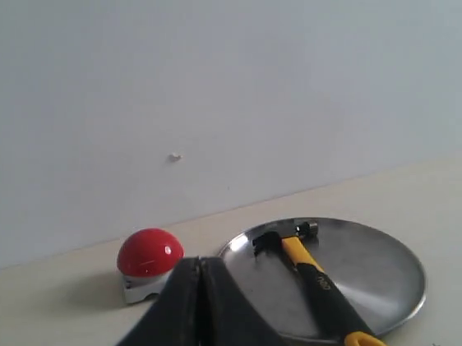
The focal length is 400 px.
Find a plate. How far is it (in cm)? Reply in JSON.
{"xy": [384, 271], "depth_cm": 53.5}
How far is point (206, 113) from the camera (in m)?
0.707
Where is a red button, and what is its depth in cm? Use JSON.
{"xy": [150, 251], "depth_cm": 54.0}
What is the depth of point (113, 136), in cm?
67.9
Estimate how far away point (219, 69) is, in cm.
68.3
